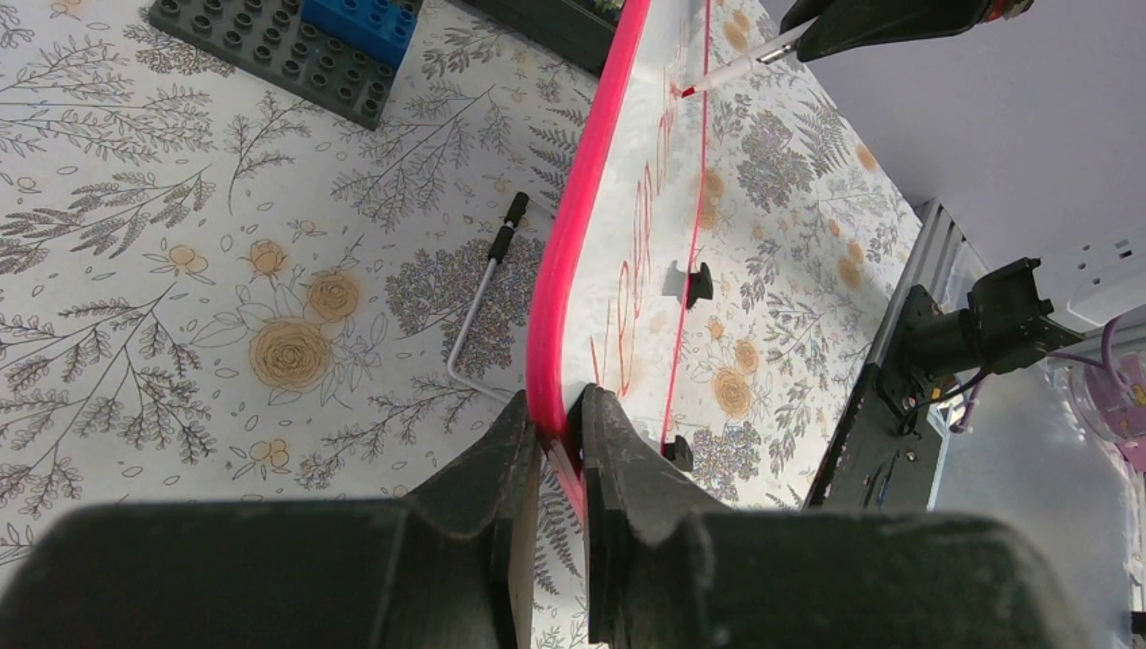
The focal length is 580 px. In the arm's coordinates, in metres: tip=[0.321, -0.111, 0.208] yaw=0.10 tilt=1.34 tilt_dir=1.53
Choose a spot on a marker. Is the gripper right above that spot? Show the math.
Marker: pixel (777, 47)
Going straight down, the gripper lands at: (381, 501)
Error right in the image ~ 0.110 m
Error up in the image ~ 0.192 m
Image right, in the arm's axes = (cos(yaw), sin(yaw)) = (cos(0.10), sin(0.10)) = (0.995, 0.100)
Image up, in the arm's axes = (-sin(yaw), cos(yaw)) = (-0.100, 0.995)
Move = error right * image right + error up * image up = 0.110 * (0.995, 0.100) + 0.192 * (-0.100, 0.995) = (0.090, 0.202) m
Target = tip + move = (0.321, -0.111) + (0.090, 0.202) = (0.411, 0.091) m
Distance to move = sqrt(0.090**2 + 0.202**2) = 0.221 m
Lined up (within 0.02 m)? 0.221 >= 0.02, so no
